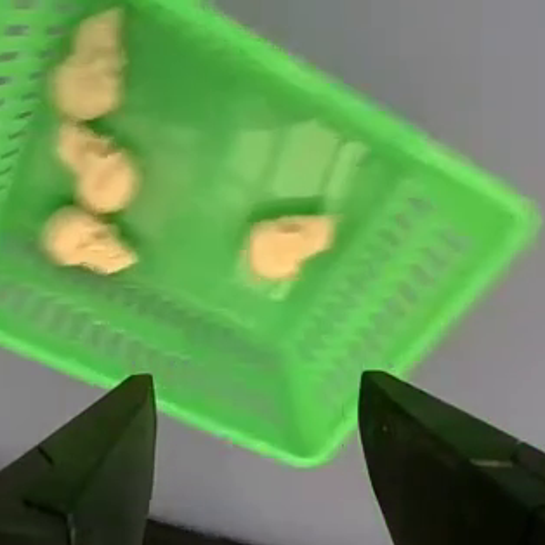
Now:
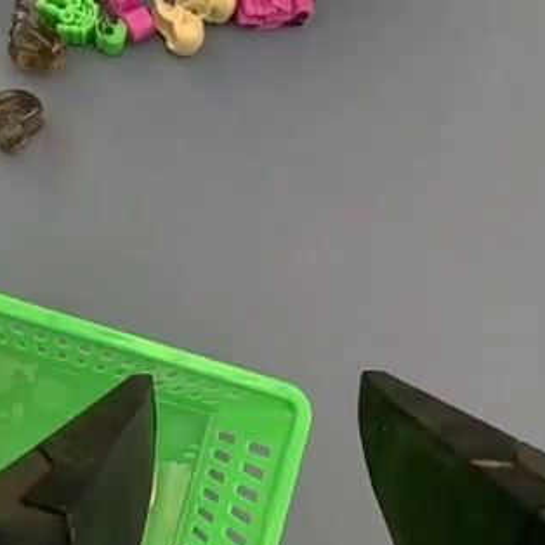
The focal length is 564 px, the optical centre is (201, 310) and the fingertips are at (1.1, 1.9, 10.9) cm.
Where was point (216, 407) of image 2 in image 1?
[414, 175]
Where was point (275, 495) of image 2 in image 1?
[453, 294]
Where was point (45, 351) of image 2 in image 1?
[261, 75]
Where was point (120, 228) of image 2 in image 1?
out of view
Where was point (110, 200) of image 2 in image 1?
out of view
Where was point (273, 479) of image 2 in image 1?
[456, 279]
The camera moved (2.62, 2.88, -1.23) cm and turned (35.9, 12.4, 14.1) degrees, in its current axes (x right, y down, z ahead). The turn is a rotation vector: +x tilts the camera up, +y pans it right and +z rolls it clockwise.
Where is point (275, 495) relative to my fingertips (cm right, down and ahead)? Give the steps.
Match in image 1: (453, 294)
Lens distortion: small
Without the rotation = (453, 294) rotated by (-35.9, -12.4, -14.1) degrees = (378, 619)
Shift in y = 619 - 495 = 124 px
Pixels from centre = 619 - 310 = 309 px
Depth = (focal length * move down - pixels from centre * move ahead) / shift = (564 * 2.88 - 309 * (-1.23)) / 124 = (1624.32 - (-380.07)) / 124 = 2004.39 / 124 = 16.2 cm
Right of the camera = (x - centre x) * depth / focal length = (275 - 201) * 16.2 / 564 = 2.1 cm
Down from the camera = (y - centre y) * depth / focal length = (495 - 310) * 16.2 / 564 = 5.3 cm
Offset = (right, down, depth) - fingertips = (2.1, 5.3, 16.2) - (1.1, 1.9, 10.9) = (1.0, 3.4, 5.3) cm
Between the fingers? no
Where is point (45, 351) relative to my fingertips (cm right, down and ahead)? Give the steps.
Match in image 1: (261, 75)
Lens distortion: small
Without the rotation = (261, 75) rotated by (-35.9, -12.4, -14.1) degrees = (123, 449)
Shift in y = 449 - 351 = 98 px
Pixels from centre = 449 - 310 = 139 px
Depth = (focal length * move down - pixels from centre * move ahead) / shift = (564 * 2.88 - 139 * (-1.23)) / 98 = (1624.32 - (-170.97)) / 98 = 1795.29 / 98 = 18.3 cm
Right of the camera = (x - centre x) * depth / focal length = (45 - 201) * 18.3 / 564 = -5.1 cm
Down from the camera = (y - centre y) * depth / focal length = (351 - 310) * 18.3 / 564 = 1.3 cm
Offset = (right, down, depth) - fingertips = (-5.1, 1.3, 18.3) - (1.1, 1.9, 10.9) = (-6.2, -0.6, 7.4) cm
Between the fingers? no
